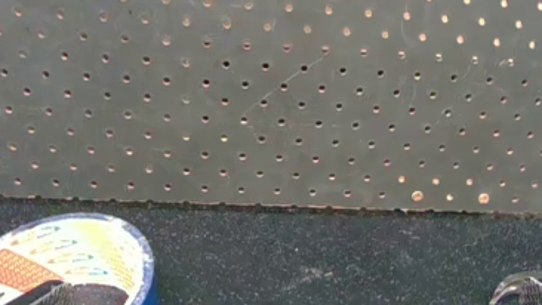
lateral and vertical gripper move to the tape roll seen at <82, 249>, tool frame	left: 12 cm and down: 11 cm
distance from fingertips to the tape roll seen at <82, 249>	21 cm
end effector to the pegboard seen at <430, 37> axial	24 cm
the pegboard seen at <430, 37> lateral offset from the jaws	right: 8 cm
